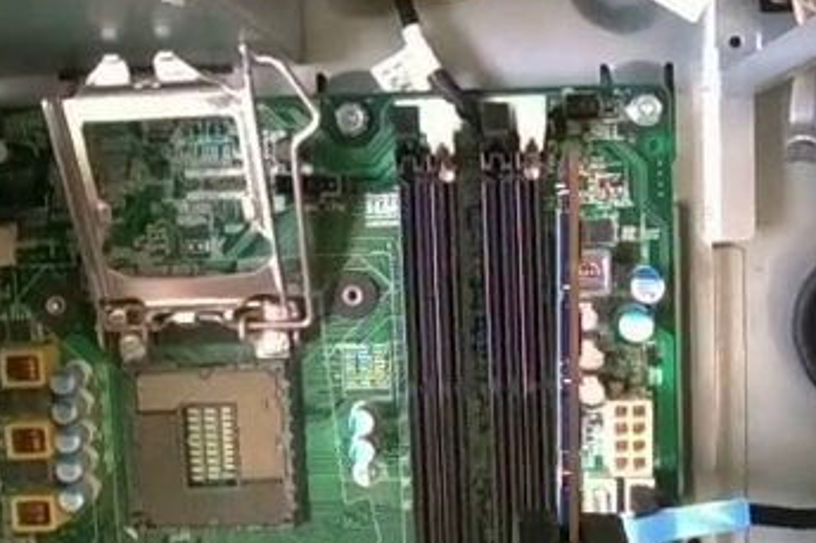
right or left: where does the CPU socket have to go to get to the ram? right
Is the CPU socket too wide for the fingers, given they open to 3 centimetres? Yes or no? yes
